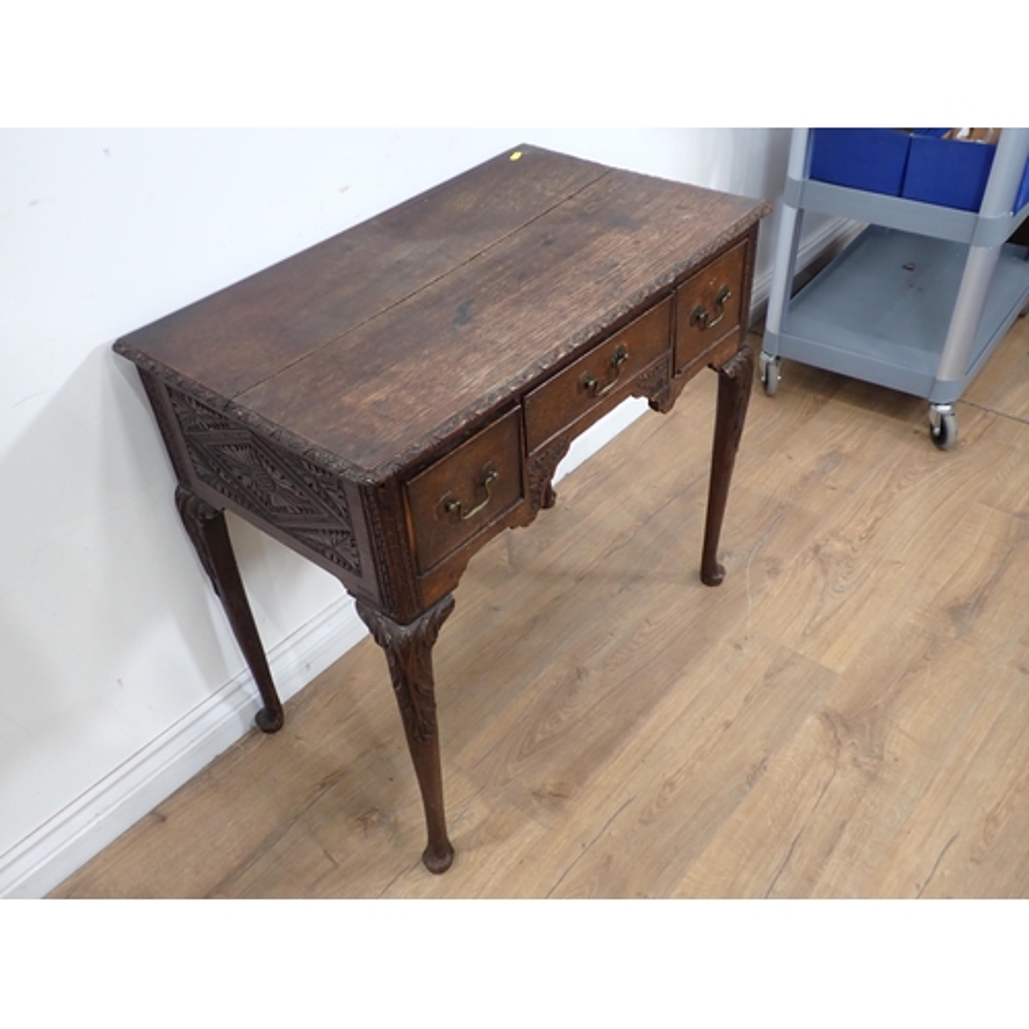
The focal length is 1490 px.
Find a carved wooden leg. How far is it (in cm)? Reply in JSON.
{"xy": [418, 713], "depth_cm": 206.7}
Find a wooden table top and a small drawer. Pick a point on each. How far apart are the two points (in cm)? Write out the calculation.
Wooden table top: at (443, 301), depth: about 207.2 cm
Small drawer: at (466, 490), depth: about 194.3 cm
Difference across the image: about 26.8 cm
Depth difference = 207.2 - 194.3 = 12.9 cm
Total distance = sqrt(difference across the image^2 + depth difference^2) = sqrt(26.8^2 + 12.9^2) = 29.7 cm
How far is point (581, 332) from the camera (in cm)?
198.9
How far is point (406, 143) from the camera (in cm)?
232.3
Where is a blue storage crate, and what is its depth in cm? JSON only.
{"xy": [861, 157], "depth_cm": 294.3}
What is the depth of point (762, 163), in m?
3.348
